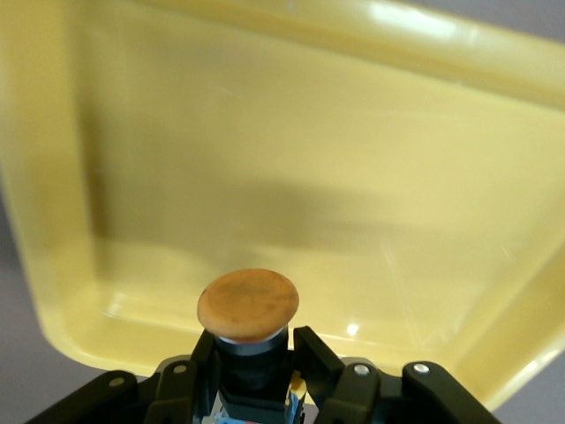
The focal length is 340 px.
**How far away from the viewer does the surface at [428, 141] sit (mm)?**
172 mm.

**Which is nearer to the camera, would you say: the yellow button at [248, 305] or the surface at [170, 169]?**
The yellow button at [248, 305].

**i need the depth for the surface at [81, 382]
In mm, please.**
315 mm.

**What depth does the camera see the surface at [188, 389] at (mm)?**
103 mm.

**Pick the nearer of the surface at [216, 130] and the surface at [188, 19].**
The surface at [188, 19].

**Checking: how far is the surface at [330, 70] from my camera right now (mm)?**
156 mm.

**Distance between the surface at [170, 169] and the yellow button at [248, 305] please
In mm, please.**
100 mm.

